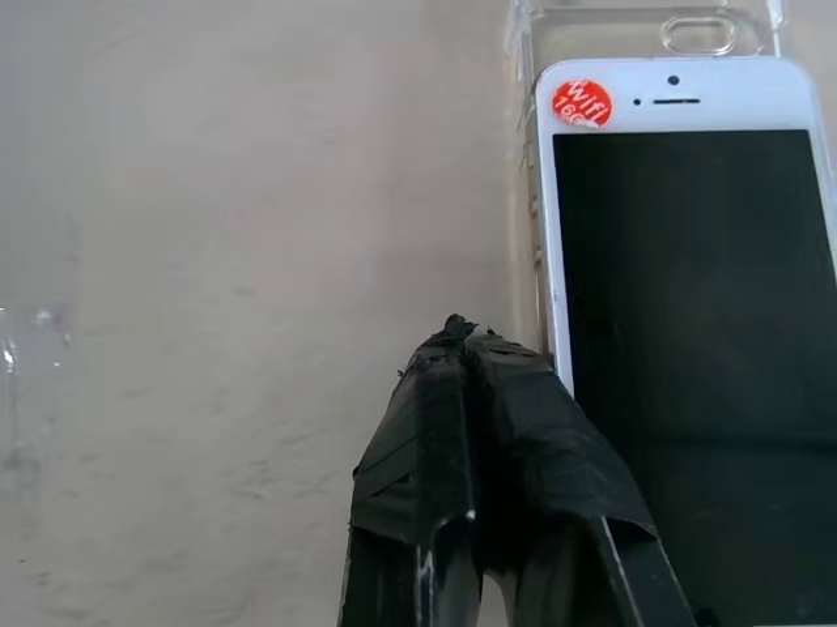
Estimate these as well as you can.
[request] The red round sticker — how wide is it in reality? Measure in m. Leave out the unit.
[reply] 0.012
